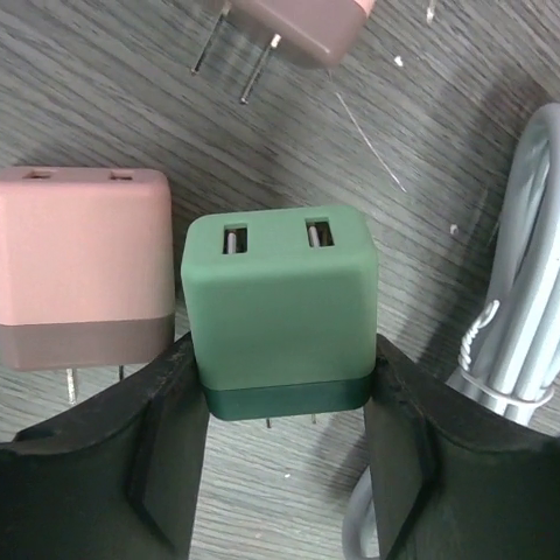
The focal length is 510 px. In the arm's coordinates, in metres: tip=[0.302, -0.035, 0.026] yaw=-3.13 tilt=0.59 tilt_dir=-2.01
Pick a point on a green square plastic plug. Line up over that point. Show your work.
Green square plastic plug: at (280, 265)
Going straight down, the gripper lands at: (284, 343)
Error right in the image ≈ -0.010 m
Error up in the image ≈ 0.037 m
Image right, in the arm's axes = (cos(yaw), sin(yaw)) = (cos(-3.13), sin(-3.13)) = (-1.000, -0.012)
Image up, in the arm's axes = (-sin(yaw), cos(yaw)) = (0.012, -1.000)
Move = error right * image right + error up * image up = -0.010 * (-1.000, -0.012) + 0.037 * (0.012, -1.000) = (0.010, -0.037) m
Target = tip + move = (0.302, -0.035) + (0.010, -0.037) = (0.312, -0.072) m
Length of the move = sqrt(0.010^2 + (-0.037)^2) = 0.038 m
Lined up before the move (within 0.02 m)? 0.038 >= 0.02, so no
